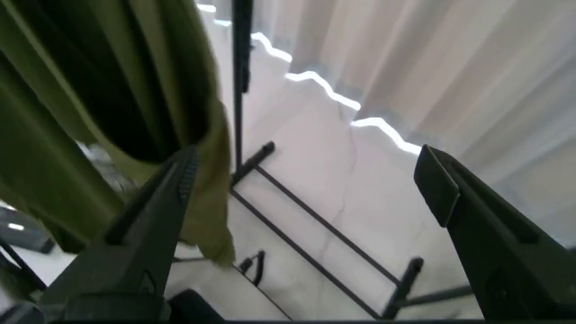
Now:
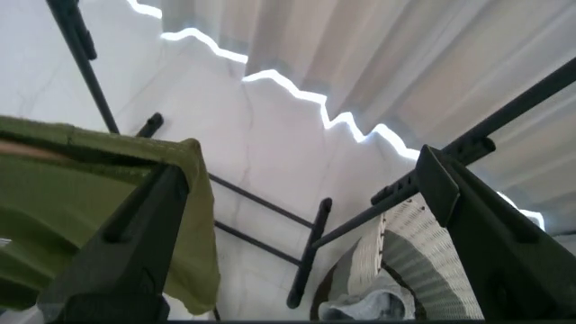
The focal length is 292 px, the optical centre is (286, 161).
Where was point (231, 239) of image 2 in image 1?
[314, 273]
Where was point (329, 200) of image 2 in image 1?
[420, 260]
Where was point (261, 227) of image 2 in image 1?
[345, 269]
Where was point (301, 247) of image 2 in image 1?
[382, 301]
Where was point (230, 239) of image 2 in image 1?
[313, 272]
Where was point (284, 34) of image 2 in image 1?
[401, 88]
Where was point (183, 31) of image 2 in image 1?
[304, 74]
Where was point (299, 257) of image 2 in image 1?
[378, 312]
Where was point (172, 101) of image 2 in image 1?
[284, 133]
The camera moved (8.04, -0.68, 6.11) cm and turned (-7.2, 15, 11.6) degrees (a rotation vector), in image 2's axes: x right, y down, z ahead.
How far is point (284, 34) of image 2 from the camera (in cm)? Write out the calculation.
Match in image 1: (401, 88)
Lens distortion: small
Corrected for the turn = (401, 88) rotated by (7.2, -15, -11.6) degrees = (303, 39)
Parallax in x = 303 - 284 = 19 px
Pixels from centre = 303 - 286 = 17 px
Depth = (focal length * move right - pixels from centre * move ahead) / parallax = (292 * 8.04 - 17 * 6.11) / 19 = (2347.68 - 103.87) / 19 = 2243.81 / 19 = 118.1 cm
